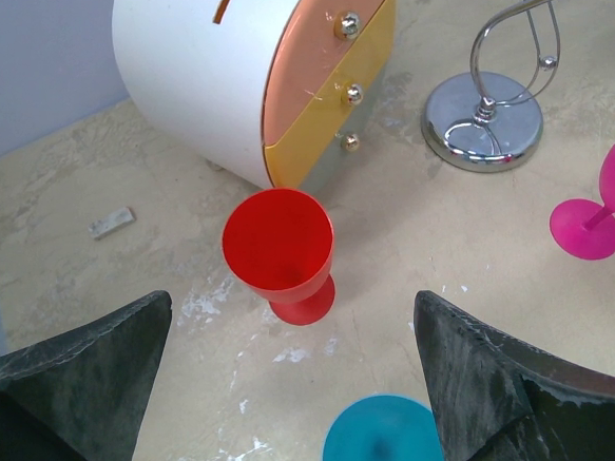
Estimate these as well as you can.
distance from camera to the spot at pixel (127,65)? About 36.5 cm
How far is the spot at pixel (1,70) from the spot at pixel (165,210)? About 26.0 cm
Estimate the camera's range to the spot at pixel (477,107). About 50.5 cm
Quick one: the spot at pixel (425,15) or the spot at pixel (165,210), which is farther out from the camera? The spot at pixel (425,15)
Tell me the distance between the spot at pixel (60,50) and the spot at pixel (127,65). About 23.1 cm
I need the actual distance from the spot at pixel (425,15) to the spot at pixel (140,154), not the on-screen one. About 46.6 cm
